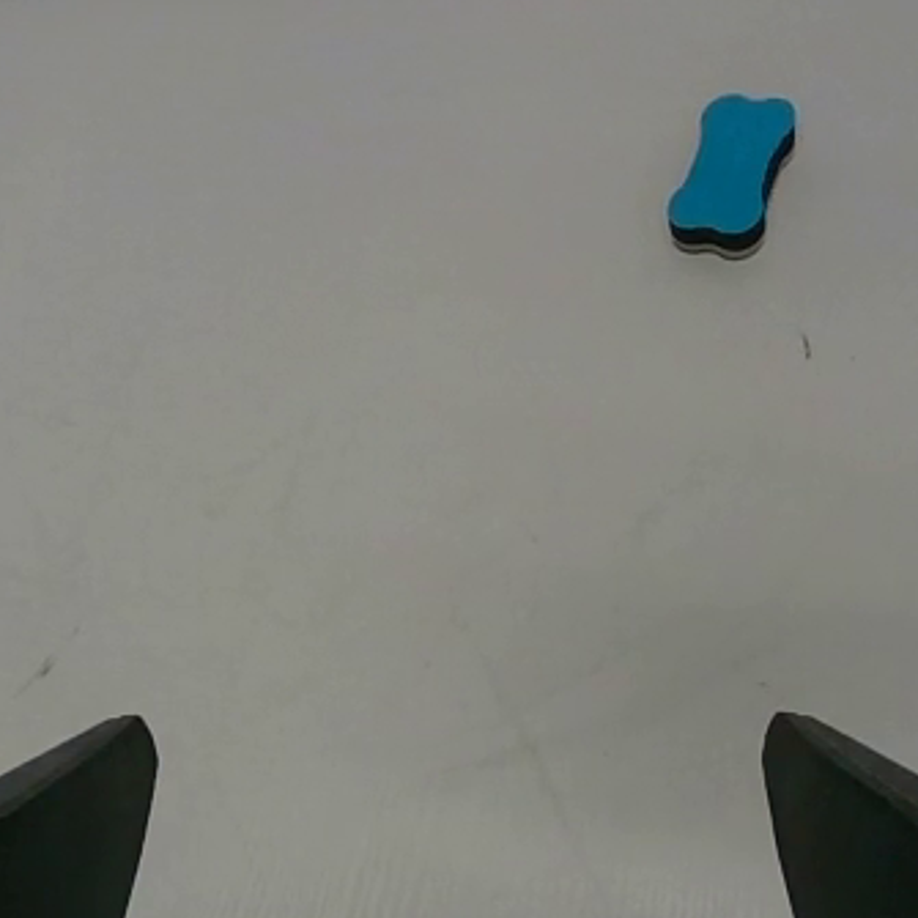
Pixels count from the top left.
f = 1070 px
Q1. I need the distance from the fingertips to the blue eraser. Report lengths in centimeters.
A1. 36.8

